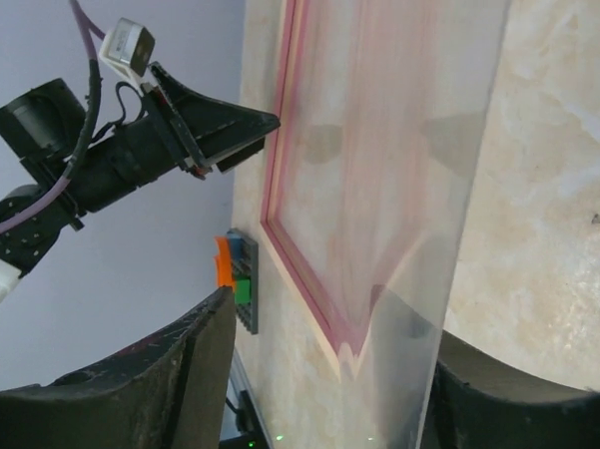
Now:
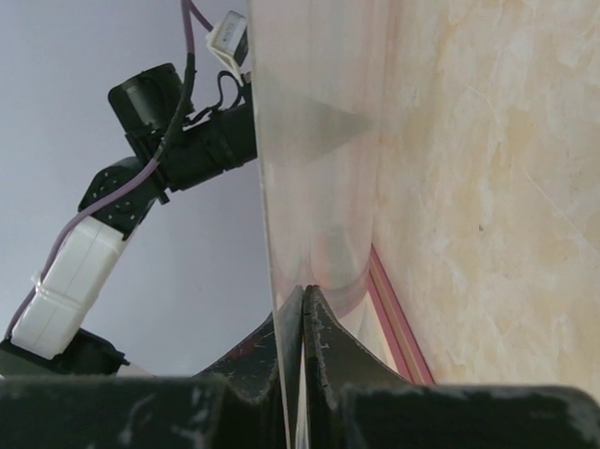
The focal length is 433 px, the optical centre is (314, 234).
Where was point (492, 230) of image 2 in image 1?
[442, 221]
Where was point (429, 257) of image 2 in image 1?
[366, 251]
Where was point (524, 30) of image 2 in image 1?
[476, 44]
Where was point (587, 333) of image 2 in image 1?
[547, 301]
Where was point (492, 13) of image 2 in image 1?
[440, 27]
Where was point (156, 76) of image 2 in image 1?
moved
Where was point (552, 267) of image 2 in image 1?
[509, 249]
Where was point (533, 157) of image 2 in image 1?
[487, 154]
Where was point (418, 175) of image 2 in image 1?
[350, 174]
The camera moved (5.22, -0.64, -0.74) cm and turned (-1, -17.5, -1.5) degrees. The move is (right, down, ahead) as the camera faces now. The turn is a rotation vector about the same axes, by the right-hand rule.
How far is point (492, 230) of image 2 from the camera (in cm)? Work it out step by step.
Match in image 1: (442, 221)
Lens distortion: small
With the camera's turn undone = (442, 221) rotated by (1, 17.5, 1.5) degrees = (606, 217)
Parallax in x = 606 − 492 = 114 px
Pixels from centre = 606 − 314 = 292 px
Depth = (focal length × move right − pixels from centre × move ahead) ÷ parallax = (433 × 5.22 − 292 × (-0.74)) ÷ 114 = (2260.26 − (-216.08)) ÷ 114 = 2476.34 ÷ 114 = 21.7 cm
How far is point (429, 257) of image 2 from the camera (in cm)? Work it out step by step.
Match in image 1: (366, 251)
Lens distortion: small
With the camera's turn undone = (366, 251) rotated by (1, 17.5, 1.5) degrees = (509, 248)
Parallax in x = 509 − 429 = 80 px
Pixels from centre = 509 − 314 = 195 px
Depth = (focal length × move right − pixels from centre × move ahead) ÷ parallax = (433 × 5.22 − 195 × (-0.74)) ÷ 80 = (2260.26 − (-144.3)) ÷ 80 = 2404.56 ÷ 80 = 30.1 cm
